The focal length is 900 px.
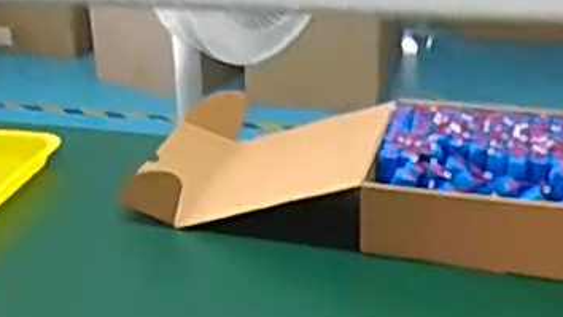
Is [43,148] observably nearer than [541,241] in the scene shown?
No

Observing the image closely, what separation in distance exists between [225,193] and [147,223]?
95 mm

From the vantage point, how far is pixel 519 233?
78.2cm

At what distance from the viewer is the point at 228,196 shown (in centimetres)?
94.1

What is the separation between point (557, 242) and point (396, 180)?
0.142 m

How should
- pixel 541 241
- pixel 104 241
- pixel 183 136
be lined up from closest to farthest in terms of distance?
pixel 541 241, pixel 104 241, pixel 183 136

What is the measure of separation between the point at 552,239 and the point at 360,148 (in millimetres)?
259

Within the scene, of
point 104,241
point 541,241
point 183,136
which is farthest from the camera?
point 183,136

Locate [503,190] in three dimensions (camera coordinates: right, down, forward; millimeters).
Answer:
(195, 27, 829)

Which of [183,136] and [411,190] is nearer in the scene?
[411,190]

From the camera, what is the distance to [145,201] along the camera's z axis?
0.880 meters

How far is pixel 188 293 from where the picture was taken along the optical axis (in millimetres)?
935

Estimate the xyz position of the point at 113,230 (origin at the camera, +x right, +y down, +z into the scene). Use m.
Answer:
(-0.165, 0.071, 0.881)

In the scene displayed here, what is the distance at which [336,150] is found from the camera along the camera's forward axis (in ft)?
3.230

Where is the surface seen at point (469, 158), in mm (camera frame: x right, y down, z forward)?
(173, -1, 859)

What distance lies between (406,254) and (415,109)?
0.192 m

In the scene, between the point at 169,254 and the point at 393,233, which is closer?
the point at 393,233

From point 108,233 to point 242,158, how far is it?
18.1 centimetres

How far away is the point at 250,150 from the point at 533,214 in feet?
1.083

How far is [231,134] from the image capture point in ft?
3.318

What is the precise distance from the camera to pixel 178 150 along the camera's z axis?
0.982 meters

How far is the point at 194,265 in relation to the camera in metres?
0.923

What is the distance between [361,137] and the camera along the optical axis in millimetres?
985
